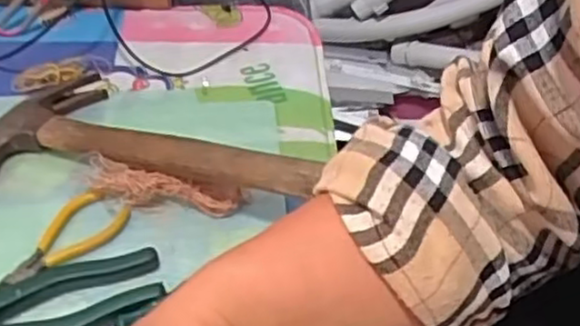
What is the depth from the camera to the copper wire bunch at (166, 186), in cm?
56.4
